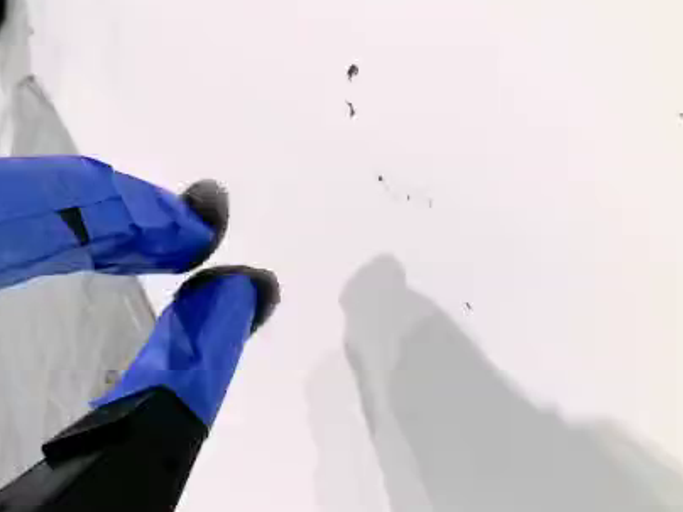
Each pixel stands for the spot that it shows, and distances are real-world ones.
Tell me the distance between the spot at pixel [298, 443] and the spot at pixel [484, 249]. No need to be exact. ~7 centimetres
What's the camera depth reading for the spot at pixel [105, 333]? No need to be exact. ~27 centimetres
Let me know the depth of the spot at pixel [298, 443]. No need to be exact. ~17 centimetres
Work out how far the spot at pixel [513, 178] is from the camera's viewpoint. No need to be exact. ~13 centimetres
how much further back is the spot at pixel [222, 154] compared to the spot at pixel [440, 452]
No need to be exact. ~8 centimetres
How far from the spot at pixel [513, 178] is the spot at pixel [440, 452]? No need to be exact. ~5 centimetres
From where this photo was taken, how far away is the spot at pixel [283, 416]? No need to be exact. ~18 centimetres
